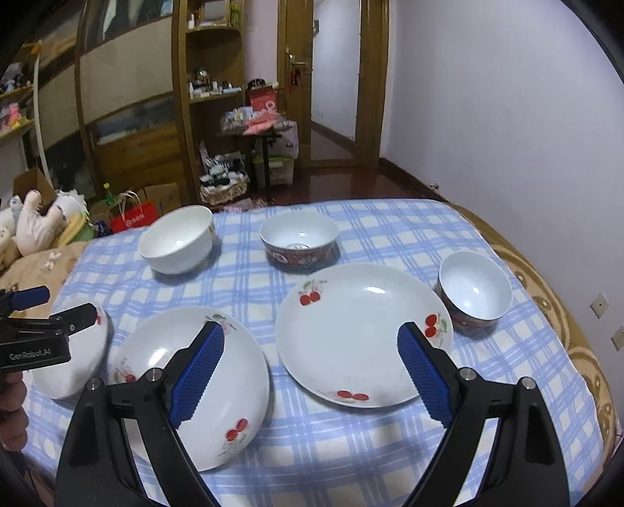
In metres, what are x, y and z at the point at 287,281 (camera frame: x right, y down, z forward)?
(-0.032, 0.030, 0.322)

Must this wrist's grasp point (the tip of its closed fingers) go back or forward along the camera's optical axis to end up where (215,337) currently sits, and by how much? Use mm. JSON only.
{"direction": "back", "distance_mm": 32}

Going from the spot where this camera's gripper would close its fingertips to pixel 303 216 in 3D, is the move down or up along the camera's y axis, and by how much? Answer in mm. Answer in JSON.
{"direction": "up", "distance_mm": 105}

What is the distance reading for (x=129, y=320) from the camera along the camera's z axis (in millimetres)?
261

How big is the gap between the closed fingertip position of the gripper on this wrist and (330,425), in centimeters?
13.0

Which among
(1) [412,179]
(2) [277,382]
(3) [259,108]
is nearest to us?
(2) [277,382]

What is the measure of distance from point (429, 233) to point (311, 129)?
5.818 ft

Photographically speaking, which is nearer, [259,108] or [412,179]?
[259,108]

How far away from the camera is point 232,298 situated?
293 millimetres

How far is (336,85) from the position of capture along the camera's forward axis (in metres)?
1.593

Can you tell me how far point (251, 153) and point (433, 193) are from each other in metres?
1.300

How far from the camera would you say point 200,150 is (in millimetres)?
1228

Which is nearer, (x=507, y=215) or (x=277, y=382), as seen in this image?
(x=277, y=382)

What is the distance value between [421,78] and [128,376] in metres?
2.076

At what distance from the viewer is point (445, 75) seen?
103.8 cm

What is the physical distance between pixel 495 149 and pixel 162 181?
1.924 metres

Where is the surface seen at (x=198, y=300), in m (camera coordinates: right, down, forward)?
(-0.153, 0.056, 0.298)

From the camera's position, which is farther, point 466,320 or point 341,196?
point 341,196

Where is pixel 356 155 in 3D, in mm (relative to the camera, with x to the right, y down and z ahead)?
(411, -935, 2018)

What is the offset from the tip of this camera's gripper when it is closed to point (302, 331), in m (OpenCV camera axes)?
(-0.011, 0.045, 0.132)

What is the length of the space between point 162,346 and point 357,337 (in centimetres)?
23.3

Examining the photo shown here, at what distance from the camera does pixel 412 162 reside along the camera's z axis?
5.527 ft

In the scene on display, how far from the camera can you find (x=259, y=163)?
1.495 m

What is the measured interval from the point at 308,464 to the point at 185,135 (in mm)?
1405

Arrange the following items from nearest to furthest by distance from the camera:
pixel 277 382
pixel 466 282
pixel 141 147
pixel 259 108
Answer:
1. pixel 277 382
2. pixel 466 282
3. pixel 141 147
4. pixel 259 108

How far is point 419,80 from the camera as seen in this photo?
1286 millimetres

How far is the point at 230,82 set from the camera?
1.121m
